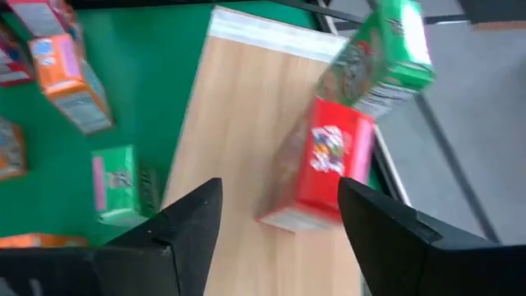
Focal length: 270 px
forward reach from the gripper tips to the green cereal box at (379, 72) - 11.2 cm
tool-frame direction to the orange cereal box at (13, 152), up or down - Down
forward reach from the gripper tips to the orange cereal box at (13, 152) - 22.1 cm
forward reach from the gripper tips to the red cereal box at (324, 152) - 4.6 cm
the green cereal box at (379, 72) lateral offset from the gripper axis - 7.9 cm to the right
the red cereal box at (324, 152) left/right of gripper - Right
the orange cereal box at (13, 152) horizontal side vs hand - Left
